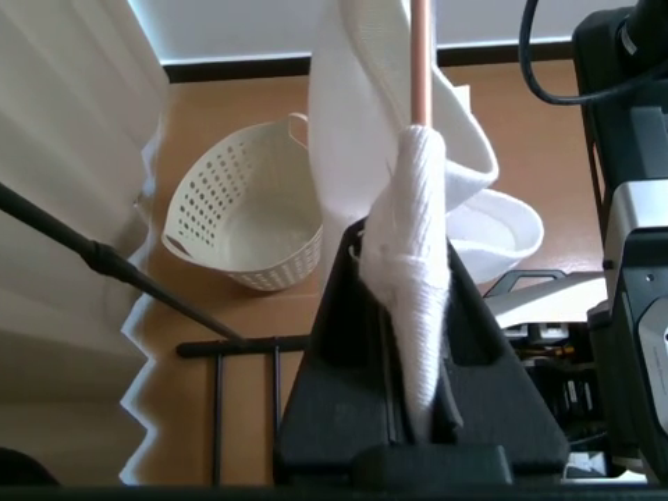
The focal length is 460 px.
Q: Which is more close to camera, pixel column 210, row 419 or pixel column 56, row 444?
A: pixel column 56, row 444
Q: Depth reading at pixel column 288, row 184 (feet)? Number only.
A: 4.3
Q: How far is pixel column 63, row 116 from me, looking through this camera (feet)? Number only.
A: 3.0
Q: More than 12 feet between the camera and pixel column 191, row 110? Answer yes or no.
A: No
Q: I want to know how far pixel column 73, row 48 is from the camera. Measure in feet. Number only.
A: 3.0
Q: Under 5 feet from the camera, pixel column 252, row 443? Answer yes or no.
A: Yes
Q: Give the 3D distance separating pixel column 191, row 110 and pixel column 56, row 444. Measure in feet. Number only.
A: 3.3
